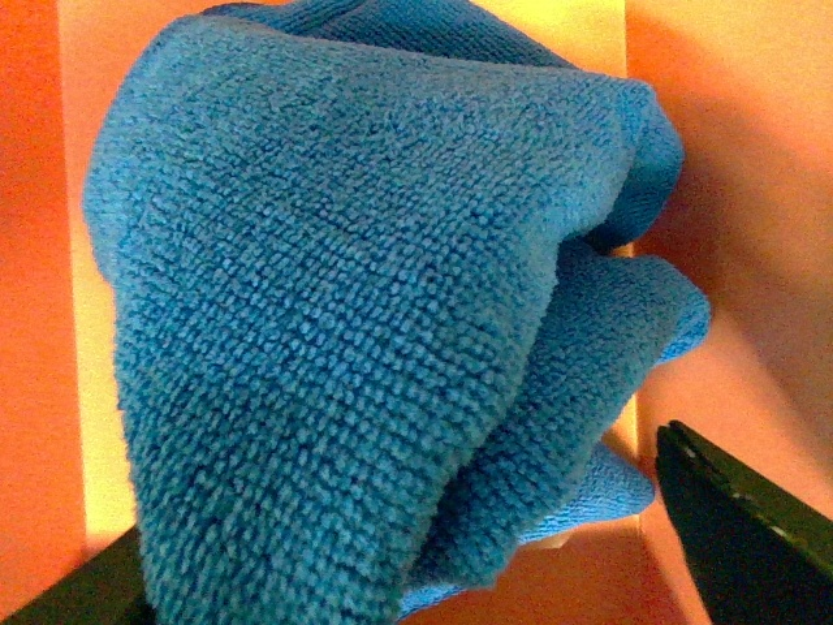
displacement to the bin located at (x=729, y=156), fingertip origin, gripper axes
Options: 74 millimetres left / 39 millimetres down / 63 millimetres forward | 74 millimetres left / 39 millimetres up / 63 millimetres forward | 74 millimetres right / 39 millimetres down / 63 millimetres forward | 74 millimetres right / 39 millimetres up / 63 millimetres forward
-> 74 millimetres right / 39 millimetres up / 63 millimetres forward
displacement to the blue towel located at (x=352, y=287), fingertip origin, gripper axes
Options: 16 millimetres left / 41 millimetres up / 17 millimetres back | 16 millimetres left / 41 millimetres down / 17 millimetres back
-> 16 millimetres left / 41 millimetres up / 17 millimetres back
